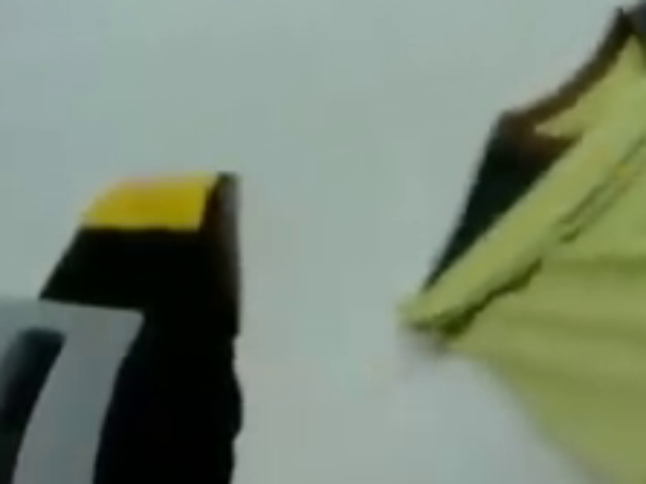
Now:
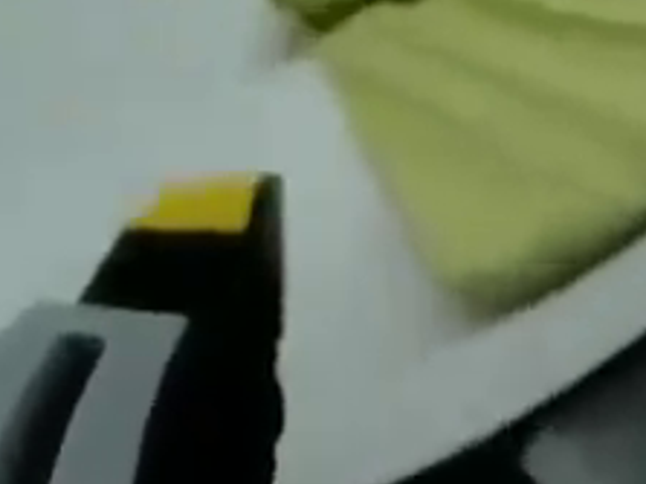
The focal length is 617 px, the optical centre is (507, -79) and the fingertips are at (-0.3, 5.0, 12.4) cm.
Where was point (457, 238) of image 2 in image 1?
[628, 465]
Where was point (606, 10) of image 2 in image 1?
out of view
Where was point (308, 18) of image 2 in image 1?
[444, 329]
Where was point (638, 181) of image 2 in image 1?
out of view
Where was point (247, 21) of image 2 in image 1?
[389, 343]
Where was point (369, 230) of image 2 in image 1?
[556, 482]
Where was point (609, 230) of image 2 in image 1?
out of view
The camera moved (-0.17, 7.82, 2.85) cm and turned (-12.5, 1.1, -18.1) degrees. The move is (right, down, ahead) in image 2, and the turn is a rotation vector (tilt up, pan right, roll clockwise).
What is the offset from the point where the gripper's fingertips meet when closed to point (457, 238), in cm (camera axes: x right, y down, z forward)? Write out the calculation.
Same point in image 1: (628, 465)
Lens distortion: too large to triangulate
Estimated depth: about 20.5 cm
Right of the camera: about -1.8 cm
Down from the camera: about 11.7 cm
From the fingertips = (right, down, depth) - fingertips = (-1.8, 11.7, 20.5) - (-0.3, 5.0, 12.4) = (-1.5, 6.7, 8.1) cm
Would closing now pinch that exact spot? no
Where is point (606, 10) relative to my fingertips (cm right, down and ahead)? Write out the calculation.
Same point in image 1: out of view, so can't triangulate
Estimated depth: about 28.5 cm
Right of the camera = (x - centre x) * depth / focal length = (606 - 507) * 28.5 / 617 = 4.6 cm
Down from the camera = (y - centre y) * depth / focal length = (10 - (-79)) * 28.5 / 617 = 4.1 cm
From the fingertips = (right, down, depth) - fingertips = (4.6, 4.1, 28.5) - (-0.3, 5.0, 12.4) = (4.9, -0.9, 16.1) cm
Would closing now pinch that exact spot? no
